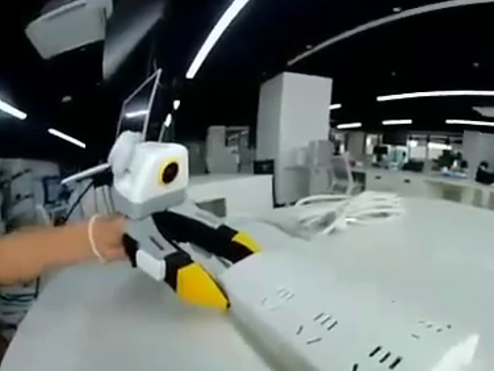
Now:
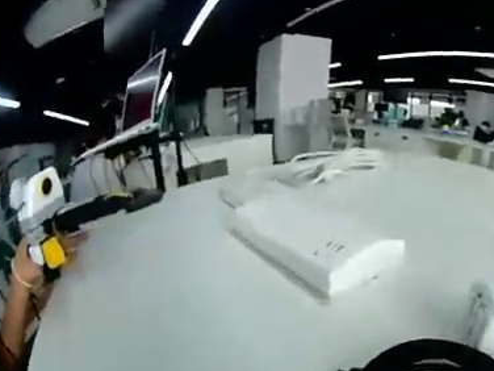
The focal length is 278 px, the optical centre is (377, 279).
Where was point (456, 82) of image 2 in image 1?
[453, 122]
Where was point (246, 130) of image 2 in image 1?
[246, 170]
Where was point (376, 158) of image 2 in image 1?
[392, 204]
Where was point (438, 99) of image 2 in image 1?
[435, 141]
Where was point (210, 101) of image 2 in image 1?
[212, 139]
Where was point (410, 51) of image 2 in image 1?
[409, 92]
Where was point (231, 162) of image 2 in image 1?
[230, 202]
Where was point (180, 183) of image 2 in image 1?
hidden
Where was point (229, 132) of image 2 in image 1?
[229, 171]
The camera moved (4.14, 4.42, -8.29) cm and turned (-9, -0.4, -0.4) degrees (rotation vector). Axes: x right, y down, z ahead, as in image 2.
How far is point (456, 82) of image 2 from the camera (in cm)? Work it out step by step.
Same point in image 1: (453, 122)
Lens distortion: too large to triangulate
Depth ≈ 420.5 cm
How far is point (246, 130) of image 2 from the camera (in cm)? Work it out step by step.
Same point in image 1: (246, 170)
Lens distortion: too large to triangulate
Depth ≈ 437.9 cm
